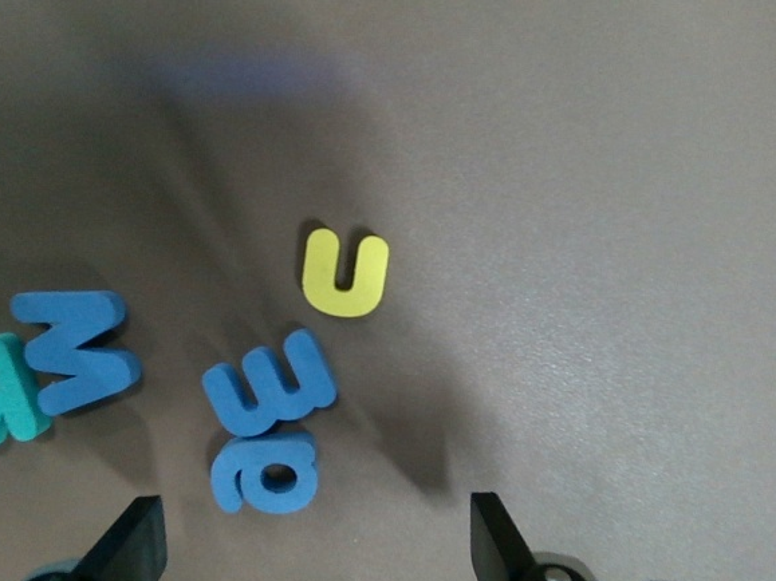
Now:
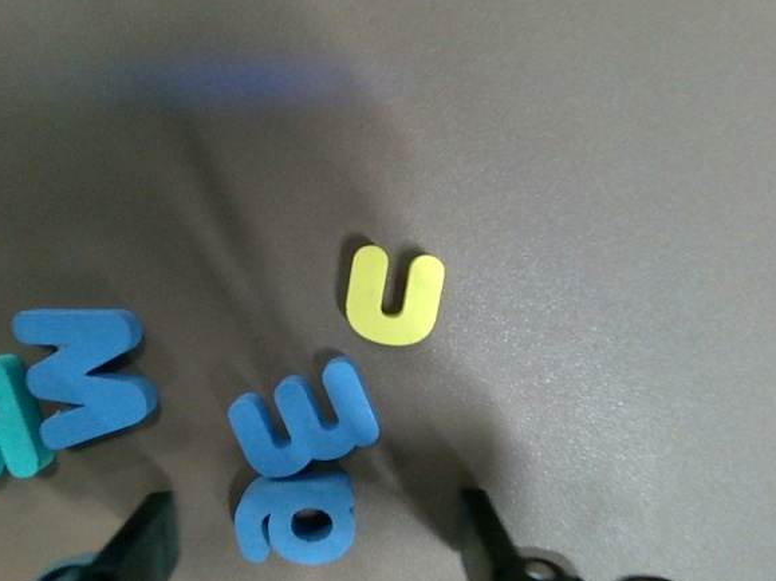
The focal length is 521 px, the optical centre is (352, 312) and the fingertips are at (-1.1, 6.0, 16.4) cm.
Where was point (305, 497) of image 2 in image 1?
[272, 454]
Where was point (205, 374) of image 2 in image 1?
[182, 346]
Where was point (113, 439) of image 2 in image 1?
[102, 406]
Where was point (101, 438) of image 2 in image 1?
[91, 405]
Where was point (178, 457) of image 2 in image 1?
[161, 420]
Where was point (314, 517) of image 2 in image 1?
[281, 471]
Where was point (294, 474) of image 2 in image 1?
[261, 433]
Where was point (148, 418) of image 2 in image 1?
[132, 386]
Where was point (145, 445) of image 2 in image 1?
[131, 410]
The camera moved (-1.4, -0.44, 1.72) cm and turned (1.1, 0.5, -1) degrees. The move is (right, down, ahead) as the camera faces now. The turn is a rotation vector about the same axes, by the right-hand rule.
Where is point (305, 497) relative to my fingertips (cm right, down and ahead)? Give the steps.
In image 1: (272, 454)
Lens distortion: small
With the camera's turn undone = (272, 454) rotated by (-1.1, -0.5, 1) degrees = (264, 464)
Shift in x = 264 − 305 = -41 px
Pixels from centre = 264 − 352 = -88 px
Depth = (focal length × move right − pixels from centre × move ahead) / shift = (521 × (-1.4) − (-88) × 1.72) / (-41) = (-729.4 − (-151.36)) / (-41) = -578.04 / (-41) = 14.1 cm
Right of the camera = (x − centre x) × depth / focal length = (305 − 352) × 14.1 / 521 = -1.3 cm
Down from the camera = (y − centre y) × depth / focal length = (497 − 312) × 14.1 / 521 = 5.0 cm
Offset = (right, down, depth) − fingertips = (-1.3, 5.0, 14.1) − (-1.1, 6.0, 16.4) = (-0.2, -1.0, -2.3) cm
Between the fingers? maybe
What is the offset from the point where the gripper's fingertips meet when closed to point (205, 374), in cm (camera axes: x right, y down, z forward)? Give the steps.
In image 1: (182, 346)
Lens distortion: small
With the camera's turn undone = (182, 346) rotated by (-1.1, -0.5, 1) degrees = (176, 353)
Shift in x = 176 − 205 = -29 px
Pixels from centre = 176 − 352 = -176 px
Depth = (focal length × move right − pixels from centre × move ahead) / shift = (521 × (-1.4) − (-176) × 1.72) / (-29) = (-729.4 − (-302.72)) / (-29) = -426.68 / (-29) = 14.7 cm
Right of the camera = (x − centre x) × depth / focal length = (205 − 352) × 14.7 / 521 = -4.1 cm
Down from the camera = (y − centre y) × depth / focal length = (374 − 312) × 14.7 / 521 = 1.7 cm
Offset = (right, down, depth) − fingertips = (-4.1, 1.7, 14.7) − (-1.1, 6.0, 16.4) = (-3.0, -4.3, -1.7) cm
Between the fingers? no
